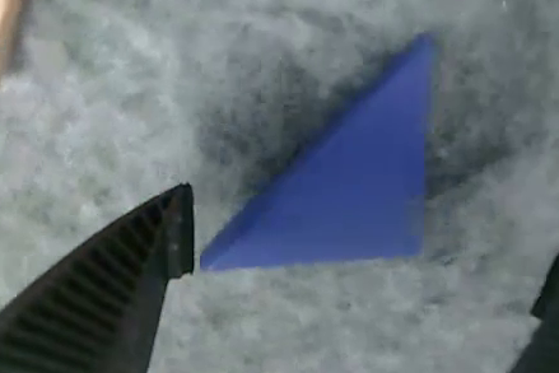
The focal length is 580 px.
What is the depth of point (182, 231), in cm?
11.4
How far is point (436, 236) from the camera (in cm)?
13.6
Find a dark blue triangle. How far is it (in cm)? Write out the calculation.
Pixel: (349, 178)
Endpoints: (308, 145), (417, 253)
Apparent size = sqrt((417 - 308)**2 + (253 - 145)**2) = 153 px
Physical size ~ 3.4 cm
Depth = focal length * physical size / apparent size = 580 * 3.4 / 153 = 12.9 cm
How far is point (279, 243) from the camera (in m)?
0.12
